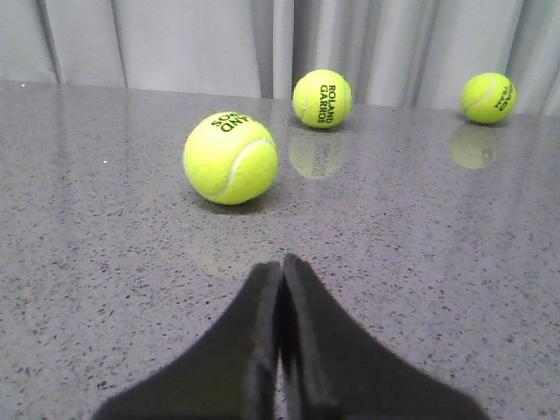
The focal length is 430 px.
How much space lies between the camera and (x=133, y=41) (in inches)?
23.97

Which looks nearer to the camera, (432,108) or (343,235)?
(343,235)

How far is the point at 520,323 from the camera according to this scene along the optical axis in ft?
0.744

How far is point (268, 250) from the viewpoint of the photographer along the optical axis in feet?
0.895

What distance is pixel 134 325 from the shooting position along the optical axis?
0.687ft

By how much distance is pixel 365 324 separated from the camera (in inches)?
8.62

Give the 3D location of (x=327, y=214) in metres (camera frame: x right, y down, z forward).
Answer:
(0.035, 0.018, 0.321)

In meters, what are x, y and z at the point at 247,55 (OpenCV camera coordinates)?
(-0.048, -0.193, 0.615)

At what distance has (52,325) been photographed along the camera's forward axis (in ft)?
0.676

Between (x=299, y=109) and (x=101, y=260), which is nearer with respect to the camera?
(x=101, y=260)

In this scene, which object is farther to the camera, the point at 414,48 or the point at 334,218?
the point at 414,48

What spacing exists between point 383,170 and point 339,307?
1.088 feet

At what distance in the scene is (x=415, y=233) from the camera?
12.00 inches

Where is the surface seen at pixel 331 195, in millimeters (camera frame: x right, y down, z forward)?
(41, 4, 353)

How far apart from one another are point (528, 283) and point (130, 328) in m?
0.227

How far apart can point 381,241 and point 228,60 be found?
419mm

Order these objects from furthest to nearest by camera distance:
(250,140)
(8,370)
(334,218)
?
(334,218), (250,140), (8,370)

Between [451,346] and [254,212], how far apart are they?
16.0 cm

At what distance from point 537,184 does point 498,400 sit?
0.277 metres

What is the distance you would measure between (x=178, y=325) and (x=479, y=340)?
5.84 inches

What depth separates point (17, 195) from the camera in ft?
1.053

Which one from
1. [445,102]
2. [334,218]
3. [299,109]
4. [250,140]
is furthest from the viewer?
[445,102]

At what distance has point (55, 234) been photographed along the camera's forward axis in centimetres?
27.6
